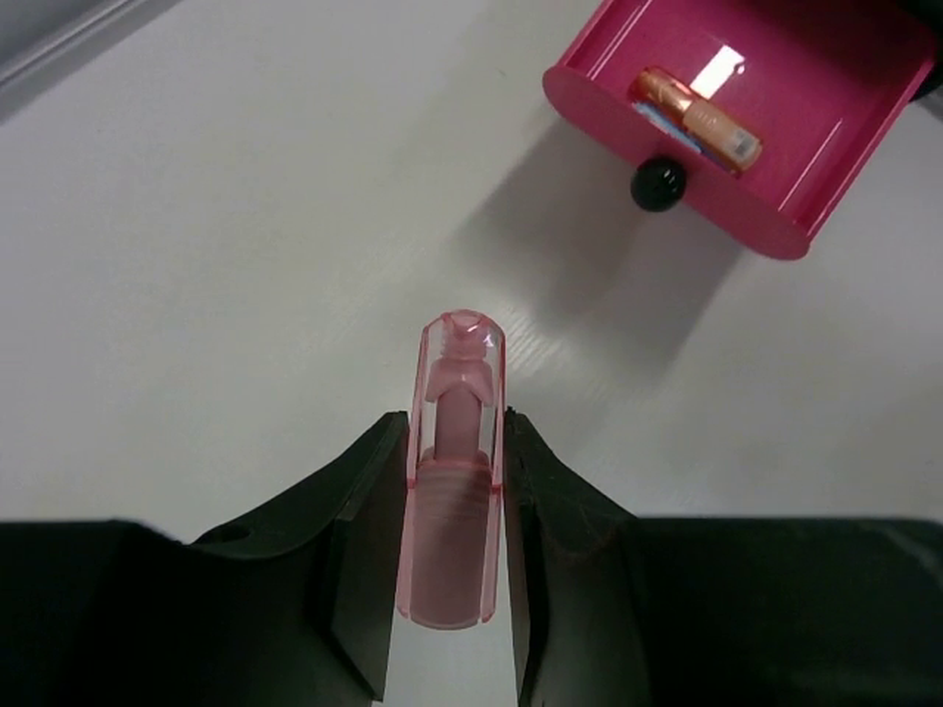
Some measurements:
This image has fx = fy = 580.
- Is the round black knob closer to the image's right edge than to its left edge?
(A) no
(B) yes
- (B)
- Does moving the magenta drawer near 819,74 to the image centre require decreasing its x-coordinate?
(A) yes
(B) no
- (A)
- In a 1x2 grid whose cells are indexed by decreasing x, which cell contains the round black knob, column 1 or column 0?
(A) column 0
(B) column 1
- (A)
